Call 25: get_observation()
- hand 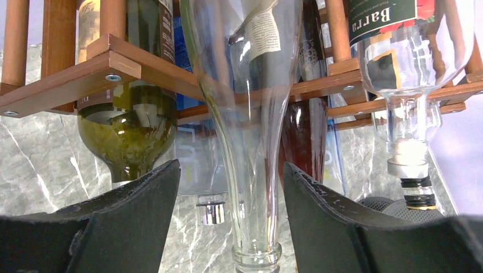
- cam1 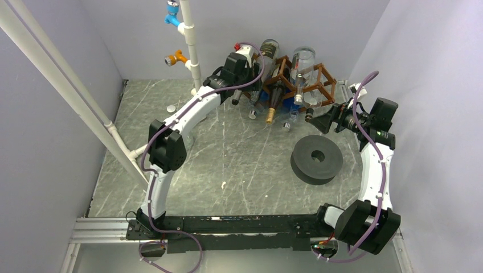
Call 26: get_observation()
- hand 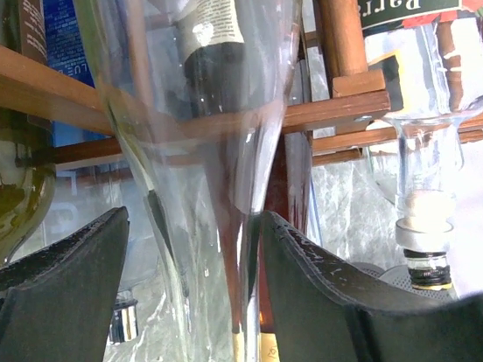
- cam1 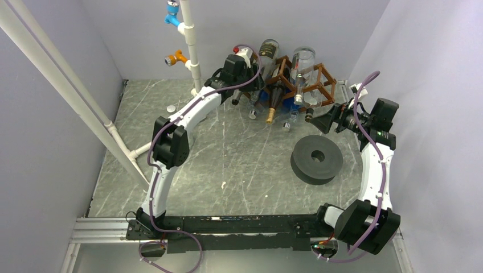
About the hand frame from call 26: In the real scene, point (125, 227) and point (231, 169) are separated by 47 mm, point to point.
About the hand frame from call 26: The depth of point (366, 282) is 83 mm.
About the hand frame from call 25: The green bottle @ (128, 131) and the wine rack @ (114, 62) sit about 68 mm from each other.
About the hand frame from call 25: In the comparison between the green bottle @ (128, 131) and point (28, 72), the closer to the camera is the green bottle @ (128, 131).
